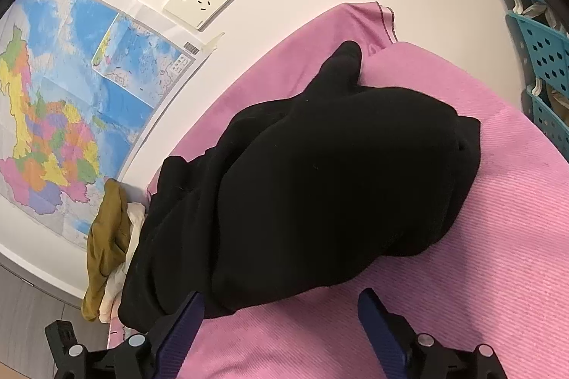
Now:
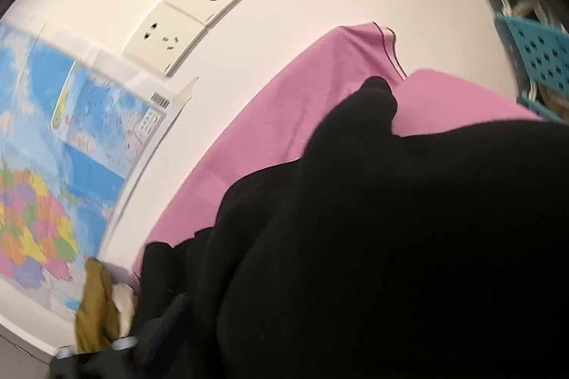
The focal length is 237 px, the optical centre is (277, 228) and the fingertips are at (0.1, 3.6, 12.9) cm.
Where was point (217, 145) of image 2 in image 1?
[235, 85]
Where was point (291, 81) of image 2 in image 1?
[299, 42]
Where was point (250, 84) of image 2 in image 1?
[266, 41]
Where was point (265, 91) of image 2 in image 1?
[278, 48]
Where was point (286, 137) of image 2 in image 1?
[290, 83]
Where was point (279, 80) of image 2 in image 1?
[289, 40]
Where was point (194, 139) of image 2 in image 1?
[216, 80]
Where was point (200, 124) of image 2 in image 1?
[222, 68]
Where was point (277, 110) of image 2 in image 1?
[285, 62]
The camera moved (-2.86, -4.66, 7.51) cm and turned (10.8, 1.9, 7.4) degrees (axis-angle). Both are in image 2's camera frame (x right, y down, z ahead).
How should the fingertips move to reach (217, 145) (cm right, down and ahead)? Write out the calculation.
Match in image 1: (235, 85)
Lens distortion: too large to triangulate
Depth by eye: about 31.3 cm
Right of the camera: about -8.4 cm
Down from the camera: about -11.7 cm
Offset = (right, down, depth) - fingertips = (-8.4, -11.7, 31.3) - (0.1, 3.6, 12.9) = (-8.5, -15.3, 18.4) cm
Between the fingers? no
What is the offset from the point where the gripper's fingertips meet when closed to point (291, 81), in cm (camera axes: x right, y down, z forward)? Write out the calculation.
Match in image 1: (299, 42)
Lens distortion: too large to triangulate
Depth by eye: about 26.4 cm
Right of the camera: about 1.9 cm
Down from the camera: about -19.1 cm
Offset = (right, down, depth) - fingertips = (1.9, -19.1, 26.4) - (0.1, 3.6, 12.9) = (1.8, -22.7, 13.5) cm
Between the fingers? no
